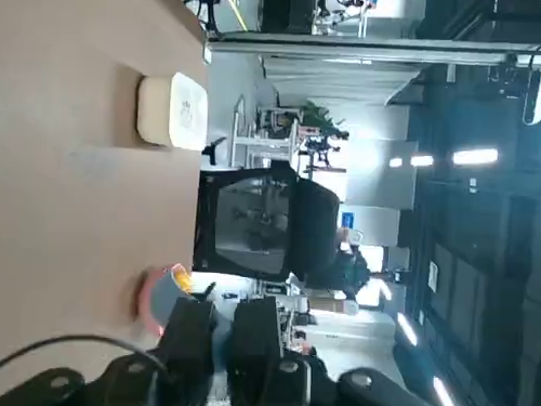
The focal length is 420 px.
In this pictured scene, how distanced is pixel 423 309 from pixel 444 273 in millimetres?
684

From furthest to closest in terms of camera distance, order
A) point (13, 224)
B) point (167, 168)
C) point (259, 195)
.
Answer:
1. point (259, 195)
2. point (167, 168)
3. point (13, 224)

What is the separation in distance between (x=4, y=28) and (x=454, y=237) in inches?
287.61

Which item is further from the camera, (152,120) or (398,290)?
(398,290)

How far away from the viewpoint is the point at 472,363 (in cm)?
607.1

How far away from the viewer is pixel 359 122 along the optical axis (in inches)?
260.75

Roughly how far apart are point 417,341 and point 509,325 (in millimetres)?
1753

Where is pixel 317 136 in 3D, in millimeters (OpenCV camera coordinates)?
(669, -949, 5996)

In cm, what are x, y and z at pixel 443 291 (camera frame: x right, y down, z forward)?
(281.7, 144.6, 700.1)

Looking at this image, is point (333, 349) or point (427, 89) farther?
point (333, 349)

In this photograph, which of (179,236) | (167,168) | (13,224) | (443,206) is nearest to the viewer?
(13,224)

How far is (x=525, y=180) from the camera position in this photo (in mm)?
4993

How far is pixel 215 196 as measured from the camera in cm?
184.0

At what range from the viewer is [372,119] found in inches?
259.95

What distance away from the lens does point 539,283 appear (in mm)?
4443

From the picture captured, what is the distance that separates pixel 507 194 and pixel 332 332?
339.2 cm

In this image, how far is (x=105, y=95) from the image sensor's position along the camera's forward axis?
1.819ft

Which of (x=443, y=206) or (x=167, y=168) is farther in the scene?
(x=443, y=206)

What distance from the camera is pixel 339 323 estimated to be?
22.850 feet

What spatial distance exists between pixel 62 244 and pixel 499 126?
6.353 metres

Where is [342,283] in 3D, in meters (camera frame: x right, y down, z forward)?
(0.428, 0.477, 2.544)

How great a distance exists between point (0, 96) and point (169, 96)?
0.926 ft

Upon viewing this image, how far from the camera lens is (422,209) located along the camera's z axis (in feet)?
22.606
